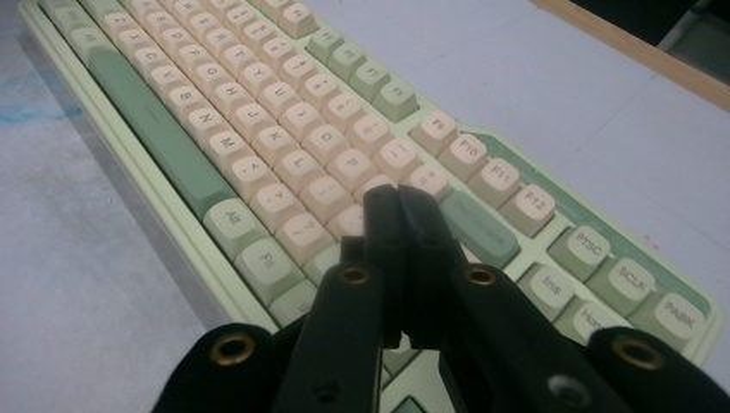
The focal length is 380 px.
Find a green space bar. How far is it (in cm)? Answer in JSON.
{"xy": [202, 184], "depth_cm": 15.4}
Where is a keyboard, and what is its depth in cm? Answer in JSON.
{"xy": [257, 119], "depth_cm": 17.7}
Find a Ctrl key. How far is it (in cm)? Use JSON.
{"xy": [667, 315], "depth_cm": 13.7}
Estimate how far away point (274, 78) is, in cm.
19.5
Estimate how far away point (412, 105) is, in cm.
19.3
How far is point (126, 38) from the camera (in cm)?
19.8
